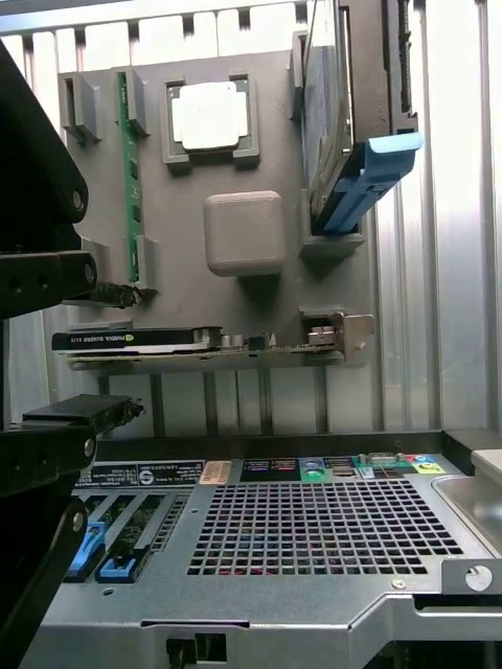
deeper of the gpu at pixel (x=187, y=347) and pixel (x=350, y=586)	the gpu at pixel (x=187, y=347)
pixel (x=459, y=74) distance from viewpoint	28.0 centimeters
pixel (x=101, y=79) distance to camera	28.8 centimeters
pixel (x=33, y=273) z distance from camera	7.9 centimeters
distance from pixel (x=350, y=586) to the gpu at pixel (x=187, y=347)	12.9 centimeters
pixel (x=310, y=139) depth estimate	23.3 centimeters
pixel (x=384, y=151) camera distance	12.5 centimeters
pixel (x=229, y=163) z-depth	28.5 centimeters
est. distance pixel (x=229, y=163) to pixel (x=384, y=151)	17.9 centimeters
